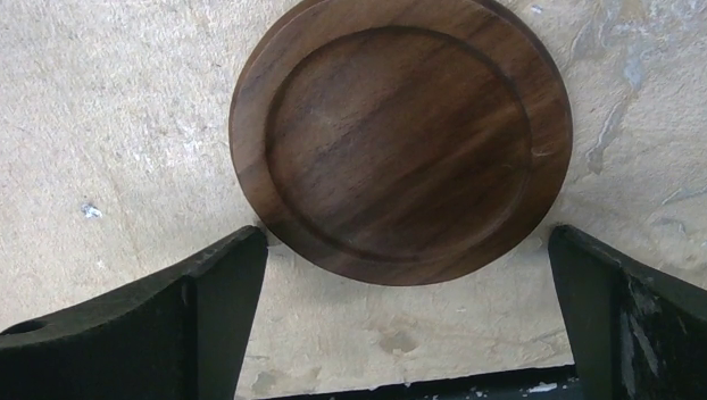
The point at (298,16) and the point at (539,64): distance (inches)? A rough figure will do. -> I get 2 inches.
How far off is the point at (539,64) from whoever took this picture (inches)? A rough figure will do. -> It's 4 inches away.
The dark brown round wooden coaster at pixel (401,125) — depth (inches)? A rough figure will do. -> Roughly 5 inches.
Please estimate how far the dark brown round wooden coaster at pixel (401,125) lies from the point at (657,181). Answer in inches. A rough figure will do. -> About 3 inches, straight-line.
